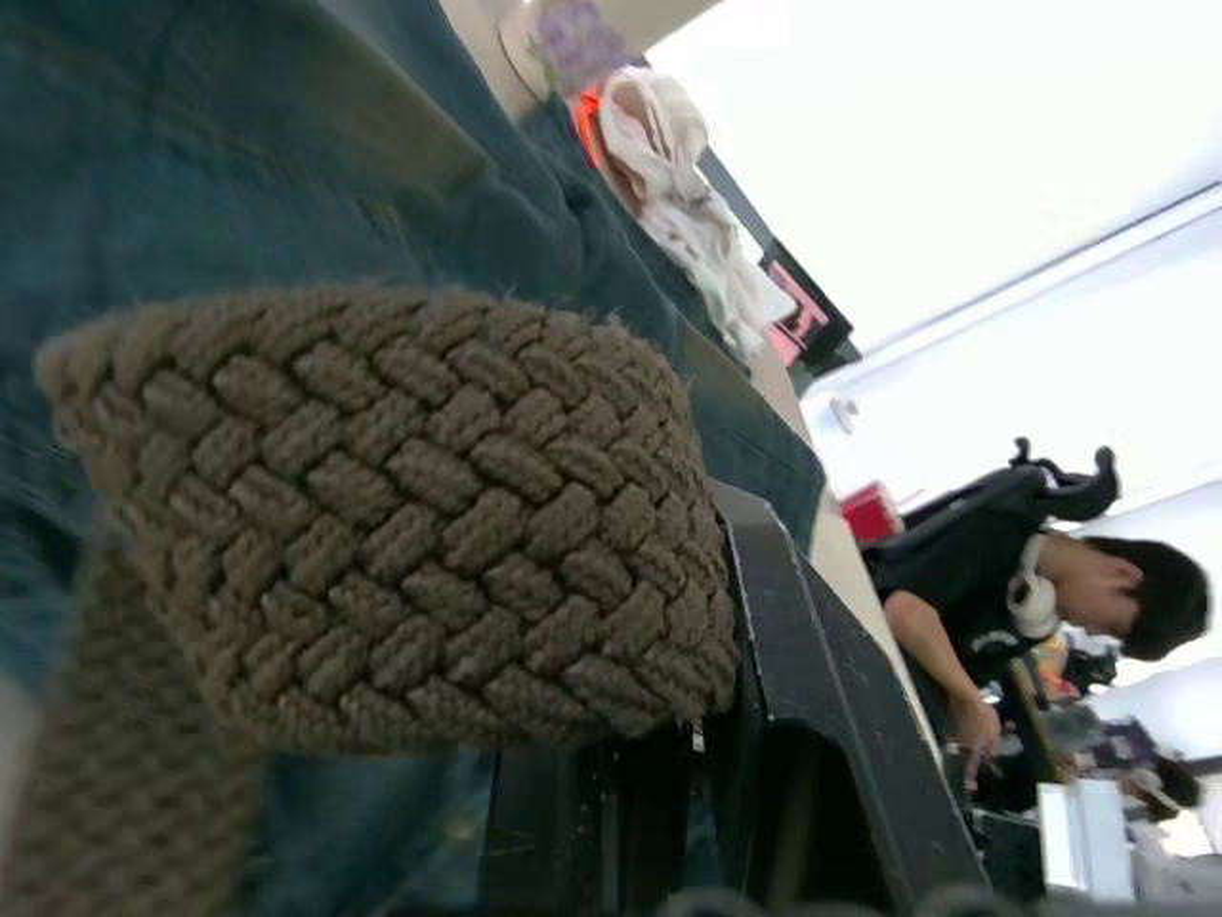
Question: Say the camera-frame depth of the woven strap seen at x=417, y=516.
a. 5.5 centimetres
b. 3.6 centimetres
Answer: a. 5.5 centimetres

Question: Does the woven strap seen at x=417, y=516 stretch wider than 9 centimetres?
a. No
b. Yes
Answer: a. No

